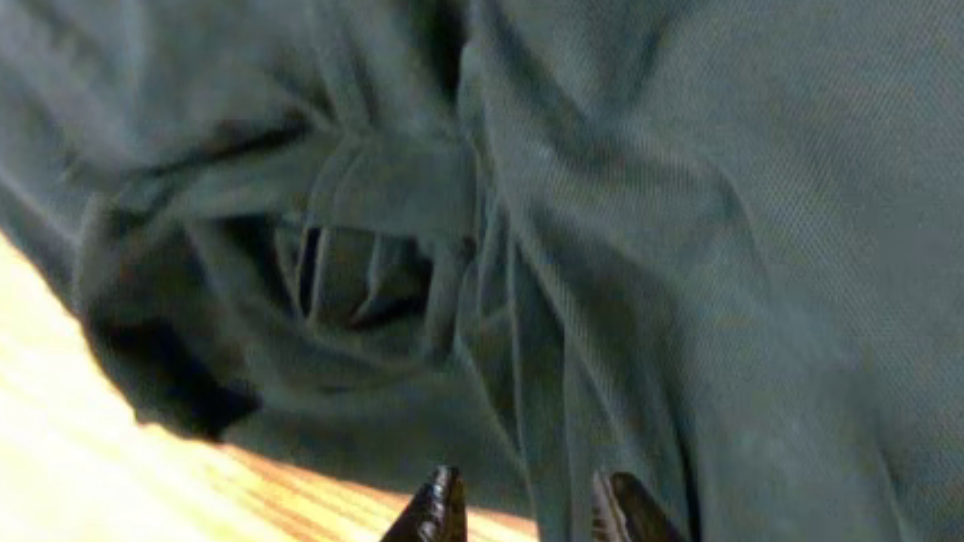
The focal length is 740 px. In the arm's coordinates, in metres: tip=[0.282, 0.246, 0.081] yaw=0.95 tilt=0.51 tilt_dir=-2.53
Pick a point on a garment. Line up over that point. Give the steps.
Garment: at (691, 159)
Where the gripper would land: (717, 309)
Offset right in the picture ≈ -0.007 m
Offset up in the picture ≈ 0.033 m
Picture right, in the arm's axes = (cos(yaw), sin(yaw)) = (cos(0.95), sin(0.95)) = (0.582, 0.813)
Picture up, in the arm's axes = (-sin(yaw), cos(yaw)) = (-0.813, 0.582)
Move = offset right × picture right + offset up × picture up = -0.007 × (0.582, 0.813) + 0.033 × (-0.813, 0.582) = (-0.031, 0.014) m
Target = tip + move = (0.282, 0.246) + (-0.031, 0.014) = (0.251, 0.260) m
Length of the move = √((-0.031)² + 0.014²) = 0.034 m
Lined up already (within 0.02 m)? 0.034 ≥ 0.02, so no
